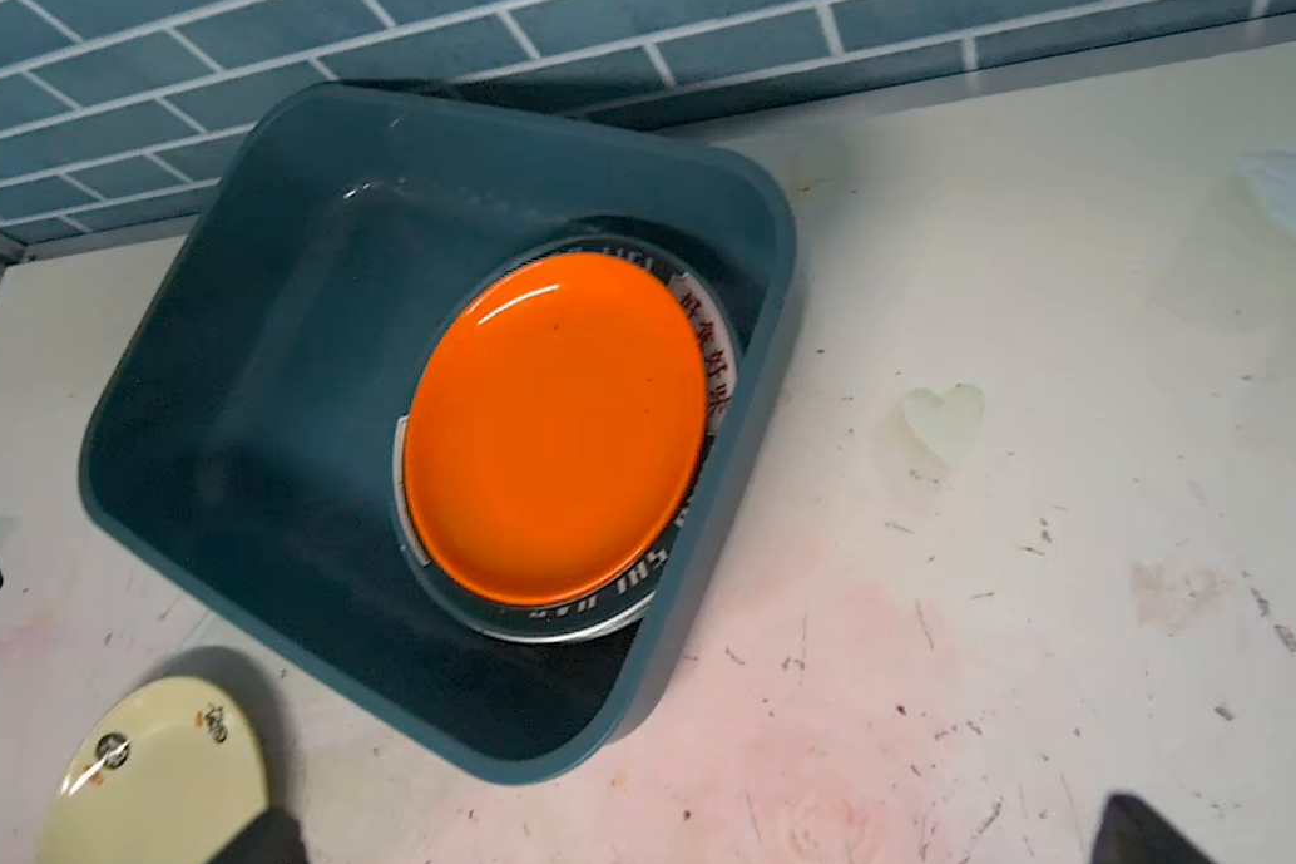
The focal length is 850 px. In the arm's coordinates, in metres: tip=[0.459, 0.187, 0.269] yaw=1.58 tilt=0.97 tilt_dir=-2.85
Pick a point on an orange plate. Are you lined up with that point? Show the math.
Orange plate: pixel (559, 398)
Going straight down, the gripper lands at: (945, 812)
Offset right in the image ≈ -0.152 m
Offset up in the image ≈ 0.160 m
Image right, in the arm's axes = (cos(yaw), sin(yaw)) = (cos(1.58), sin(1.58)) = (-0.009, 1.000)
Image up, in the arm's axes = (-sin(yaw), cos(yaw)) = (-1.000, -0.009)
Move = offset right × image right + offset up × image up = -0.152 × (-0.009, 1.000) + 0.160 × (-1.000, -0.009) = (-0.159, -0.153) m
New position = tip + move = (0.459, 0.187) + (-0.159, -0.153) = (0.300, 0.034) m
Length of the move = √((-0.159)² + (-0.153)²) = 0.221 m
Lined up (within 0.02 m)? 0.221 ≥ 0.02, so no
